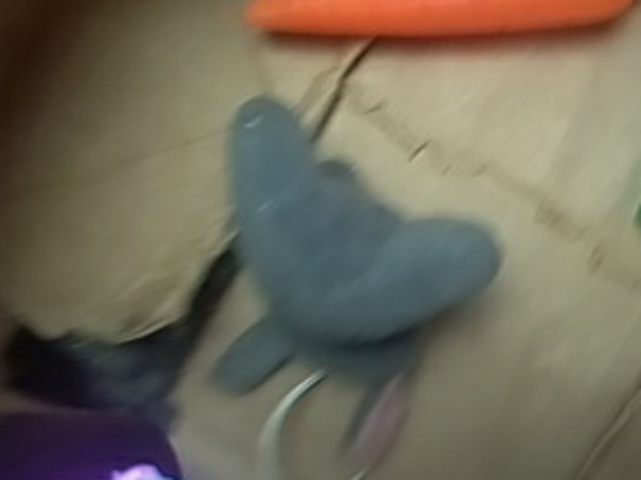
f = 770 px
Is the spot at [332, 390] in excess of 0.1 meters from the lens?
Yes.
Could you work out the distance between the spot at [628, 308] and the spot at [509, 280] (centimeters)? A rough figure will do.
3
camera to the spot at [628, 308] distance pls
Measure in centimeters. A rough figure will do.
19
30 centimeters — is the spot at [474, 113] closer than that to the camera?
Yes.
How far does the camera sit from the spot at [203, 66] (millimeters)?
211
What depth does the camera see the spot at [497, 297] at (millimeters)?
196
